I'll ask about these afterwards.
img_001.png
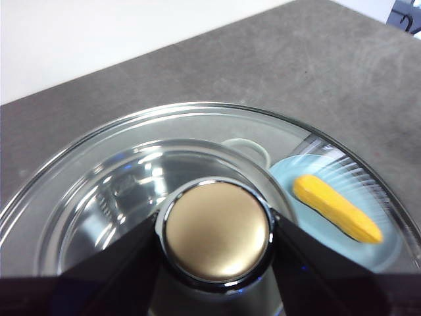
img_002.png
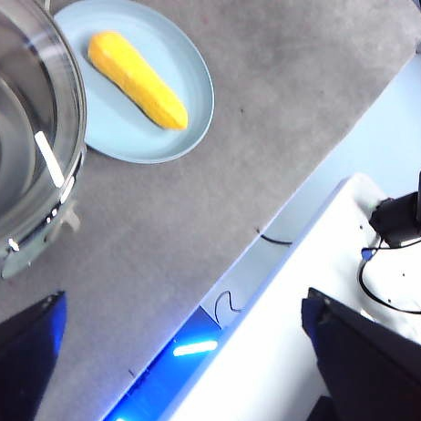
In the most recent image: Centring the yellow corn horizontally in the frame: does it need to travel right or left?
right

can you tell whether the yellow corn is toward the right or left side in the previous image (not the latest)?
right

